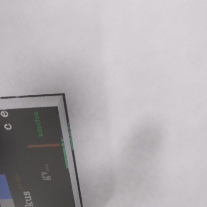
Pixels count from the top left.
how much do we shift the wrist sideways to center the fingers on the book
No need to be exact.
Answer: left by 7 centimetres
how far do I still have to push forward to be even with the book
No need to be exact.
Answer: 8 centimetres
